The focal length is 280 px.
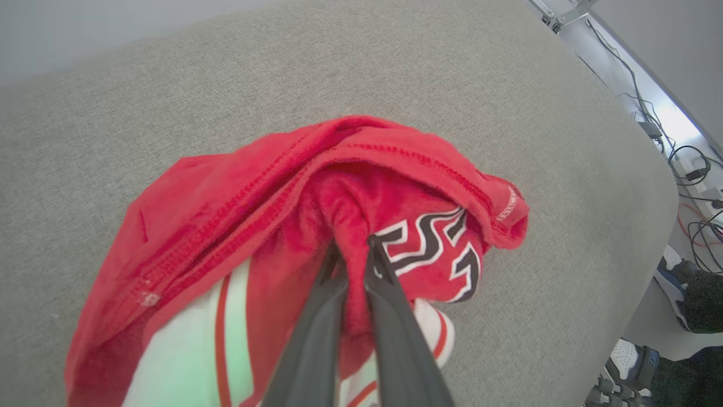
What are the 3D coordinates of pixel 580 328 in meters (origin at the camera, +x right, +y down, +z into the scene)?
(0.192, 0.116, 0.235)

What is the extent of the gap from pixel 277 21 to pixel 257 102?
114 millimetres

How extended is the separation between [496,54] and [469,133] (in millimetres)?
146

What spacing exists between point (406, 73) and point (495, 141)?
0.360 feet

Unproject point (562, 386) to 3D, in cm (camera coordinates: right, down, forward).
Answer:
(16.1, 15.2, 21.3)

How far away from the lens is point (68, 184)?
17.0 centimetres

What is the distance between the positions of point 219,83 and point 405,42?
19.4 cm

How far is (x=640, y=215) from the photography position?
12.08 inches

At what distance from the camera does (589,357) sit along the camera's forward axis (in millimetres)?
229

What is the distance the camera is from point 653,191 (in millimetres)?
324

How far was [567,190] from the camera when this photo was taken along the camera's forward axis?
28.0cm

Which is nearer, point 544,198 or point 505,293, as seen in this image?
point 505,293

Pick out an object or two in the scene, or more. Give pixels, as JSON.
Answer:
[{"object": "garment", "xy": [271, 192]}]

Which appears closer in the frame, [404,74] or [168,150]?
[168,150]

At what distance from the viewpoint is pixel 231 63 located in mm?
238

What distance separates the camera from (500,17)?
37.9cm

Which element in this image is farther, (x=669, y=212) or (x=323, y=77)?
(x=669, y=212)

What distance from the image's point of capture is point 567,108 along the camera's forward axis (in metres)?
0.331
